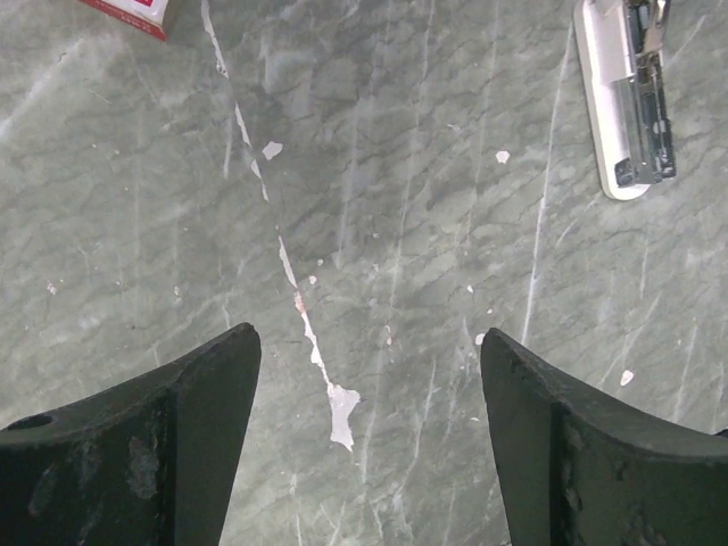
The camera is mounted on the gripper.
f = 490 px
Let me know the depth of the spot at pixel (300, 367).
It's 23.7 centimetres away.

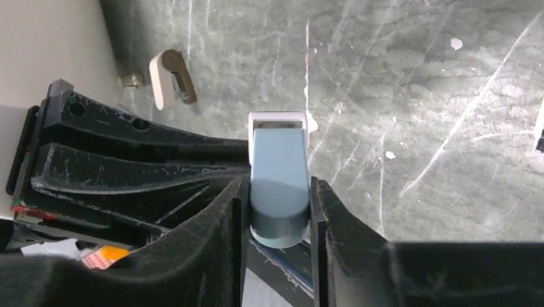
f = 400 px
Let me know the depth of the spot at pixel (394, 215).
It's 30.7 centimetres away.

